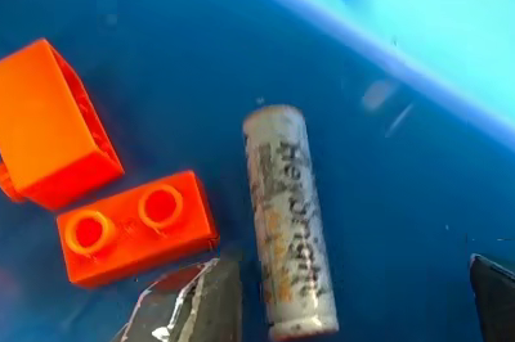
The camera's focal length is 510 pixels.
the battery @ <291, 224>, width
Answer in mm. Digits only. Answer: 14
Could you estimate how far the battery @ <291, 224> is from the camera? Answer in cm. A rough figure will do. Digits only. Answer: 10
